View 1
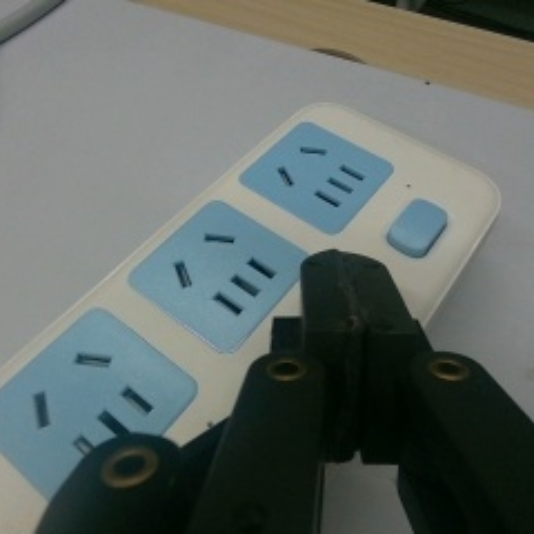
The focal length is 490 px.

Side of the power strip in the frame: left.
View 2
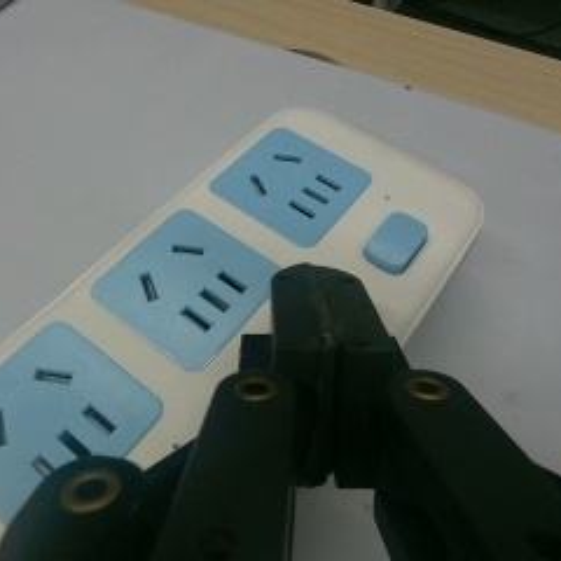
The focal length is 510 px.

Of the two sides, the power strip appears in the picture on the right.
